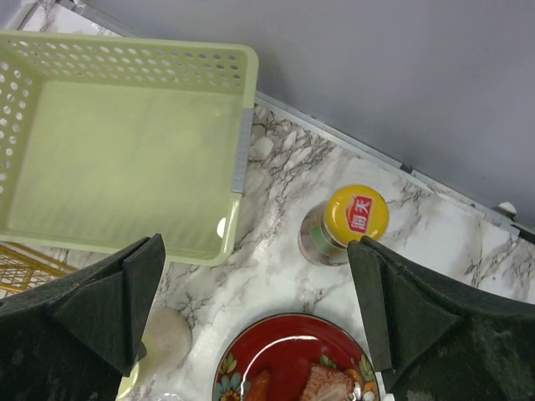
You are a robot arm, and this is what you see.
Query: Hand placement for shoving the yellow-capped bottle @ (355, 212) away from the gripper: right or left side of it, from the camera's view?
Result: left
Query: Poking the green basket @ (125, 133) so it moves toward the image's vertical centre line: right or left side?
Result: left
